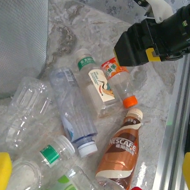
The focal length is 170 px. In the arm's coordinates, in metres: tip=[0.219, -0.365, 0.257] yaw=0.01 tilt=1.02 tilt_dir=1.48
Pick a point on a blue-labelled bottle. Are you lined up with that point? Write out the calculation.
Blue-labelled bottle: pixel (74, 111)
Spot straight below the gripper: (75, 189)
Offset right in the picture ≈ -0.009 m
Offset up in the picture ≈ 0.131 m
Picture right, in the arm's axes = (cos(yaw), sin(yaw)) = (cos(0.01), sin(0.01)) = (1.000, 0.010)
Picture up, in the arm's axes = (-sin(yaw), cos(yaw)) = (-0.010, 1.000)
Move = offset right * picture right + offset up * picture up = -0.009 * (1.000, 0.010) + 0.131 * (-0.010, 1.000) = (-0.010, 0.131) m
Goal = tip + move = (0.219, -0.365) + (-0.010, 0.131) = (0.209, -0.234) m
Length of the move = sqrt((-0.010)^2 + 0.131^2) = 0.131 m
Lined up (within 0.02 m)? 0.131 >= 0.02, so no
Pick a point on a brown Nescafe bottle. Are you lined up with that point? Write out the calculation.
Brown Nescafe bottle: pixel (125, 152)
Spot straight below the gripper: (75, 189)
Offset right in the picture ≈ 0.078 m
Offset up in the picture ≈ 0.055 m
Picture right, in the arm's axes = (cos(yaw), sin(yaw)) = (cos(0.01), sin(0.01)) = (1.000, 0.010)
Picture up, in the arm's axes = (-sin(yaw), cos(yaw)) = (-0.010, 1.000)
Move = offset right * picture right + offset up * picture up = 0.078 * (1.000, 0.010) + 0.055 * (-0.010, 1.000) = (0.077, 0.056) m
Goal = tip + move = (0.219, -0.365) + (0.077, 0.056) = (0.296, -0.309) m
Length of the move = sqrt(0.077^2 + 0.056^2) = 0.095 m
Lined up (within 0.02 m)? 0.095 >= 0.02, so no
